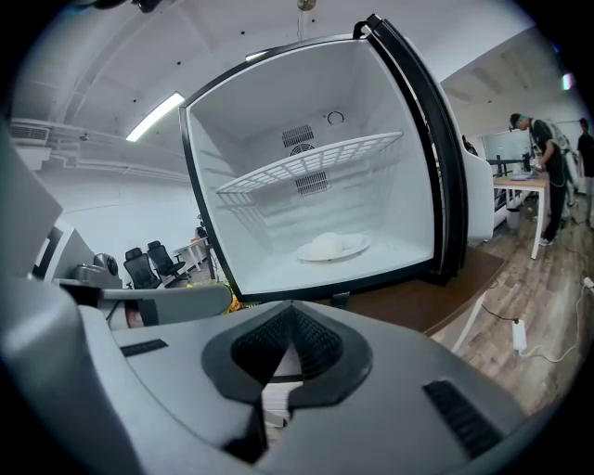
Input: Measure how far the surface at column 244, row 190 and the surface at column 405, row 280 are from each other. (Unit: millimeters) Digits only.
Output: 409
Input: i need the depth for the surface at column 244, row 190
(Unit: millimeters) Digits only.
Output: 336
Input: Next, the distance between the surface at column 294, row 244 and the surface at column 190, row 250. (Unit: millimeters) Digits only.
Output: 3586
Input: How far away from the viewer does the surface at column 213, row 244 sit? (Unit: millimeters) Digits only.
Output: 253
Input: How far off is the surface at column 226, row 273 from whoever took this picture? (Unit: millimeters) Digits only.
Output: 267
